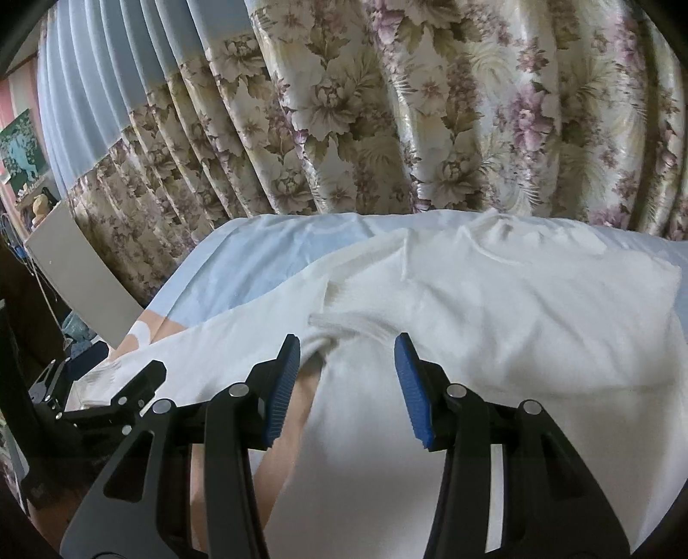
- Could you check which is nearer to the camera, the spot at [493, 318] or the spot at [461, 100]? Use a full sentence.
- Between the spot at [493, 318] and the spot at [461, 100], the lens is nearest to the spot at [493, 318].
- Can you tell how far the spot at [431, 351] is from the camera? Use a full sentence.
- The distance between the lens and the spot at [431, 351] is 19.5 cm.
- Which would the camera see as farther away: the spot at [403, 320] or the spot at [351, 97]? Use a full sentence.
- Checking the spot at [403, 320] against the spot at [351, 97], the farther from the camera turns out to be the spot at [351, 97].
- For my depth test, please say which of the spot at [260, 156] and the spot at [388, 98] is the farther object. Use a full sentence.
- Of the spot at [260, 156] and the spot at [388, 98], the camera is farther from the spot at [260, 156].
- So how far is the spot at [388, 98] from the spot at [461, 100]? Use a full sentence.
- The Euclidean distance from the spot at [388, 98] to the spot at [461, 100] measures 14.5 cm.
